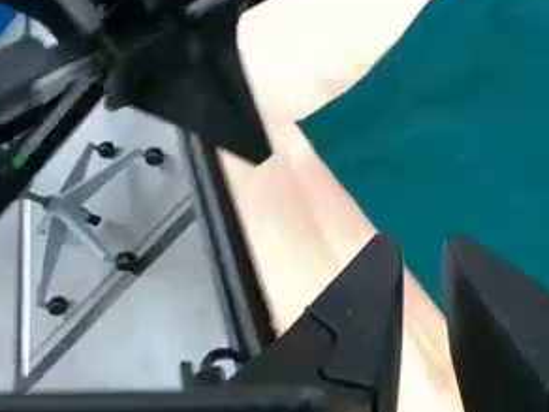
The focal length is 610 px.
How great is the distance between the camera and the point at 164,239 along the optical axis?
7.163 ft

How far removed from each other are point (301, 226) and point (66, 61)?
0.469ft

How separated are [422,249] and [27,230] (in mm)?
3048

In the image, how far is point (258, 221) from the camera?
36.6 centimetres

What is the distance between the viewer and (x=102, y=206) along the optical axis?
2610 millimetres

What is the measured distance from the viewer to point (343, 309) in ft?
0.25

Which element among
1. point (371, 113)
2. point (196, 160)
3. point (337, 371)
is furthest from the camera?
point (196, 160)

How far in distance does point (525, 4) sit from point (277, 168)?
0.557 ft

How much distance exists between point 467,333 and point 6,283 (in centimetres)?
314.4

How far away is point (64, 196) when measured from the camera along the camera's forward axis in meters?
2.49

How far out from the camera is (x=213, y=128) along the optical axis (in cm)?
28.9

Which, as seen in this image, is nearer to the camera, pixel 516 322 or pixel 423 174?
pixel 516 322

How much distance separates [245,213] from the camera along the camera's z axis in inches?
14.93

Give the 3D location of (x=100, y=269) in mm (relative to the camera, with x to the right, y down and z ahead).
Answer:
(-631, 232, 2421)

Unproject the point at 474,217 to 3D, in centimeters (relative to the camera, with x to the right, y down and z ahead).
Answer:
(8.7, 0.5, 25.5)

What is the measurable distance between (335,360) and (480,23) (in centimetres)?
27.1

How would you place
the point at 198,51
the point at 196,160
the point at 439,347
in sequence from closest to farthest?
the point at 439,347
the point at 198,51
the point at 196,160

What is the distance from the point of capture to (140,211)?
7.810ft

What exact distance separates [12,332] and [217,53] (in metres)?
2.71

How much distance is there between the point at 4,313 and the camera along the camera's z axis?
2857 millimetres

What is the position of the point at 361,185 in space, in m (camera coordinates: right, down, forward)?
(0.046, -0.011, 0.313)

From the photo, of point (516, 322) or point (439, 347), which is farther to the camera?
point (439, 347)

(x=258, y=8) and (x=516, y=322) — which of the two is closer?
(x=516, y=322)
